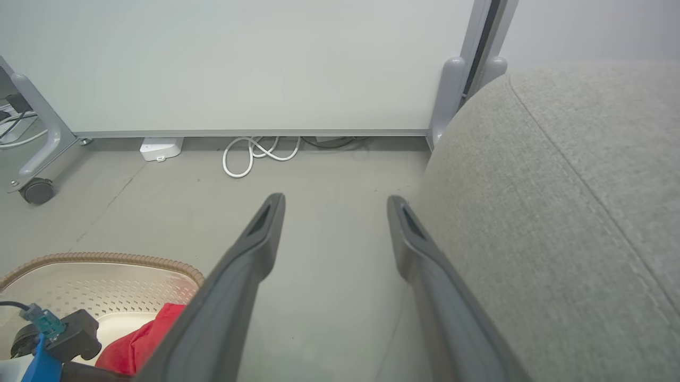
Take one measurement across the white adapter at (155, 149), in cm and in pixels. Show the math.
Physical size ≈ 10.1 cm
Edges: (139, 149), (180, 149)
Size in the image = 180 − 139 = 41 px
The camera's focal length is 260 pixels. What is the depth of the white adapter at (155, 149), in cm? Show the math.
Distance from the camera = focal length × physical size ÷ size in the image = 260 × 10.1 ÷ 41 = 64.0 cm
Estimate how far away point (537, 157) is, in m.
0.159
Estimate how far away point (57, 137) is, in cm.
62.2
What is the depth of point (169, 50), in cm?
49.3
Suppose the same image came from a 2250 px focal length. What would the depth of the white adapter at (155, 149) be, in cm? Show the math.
Distance from the camera = focal length × physical size ÷ size in the image = 2250 × 10.1 ÷ 41 = 554.3 cm
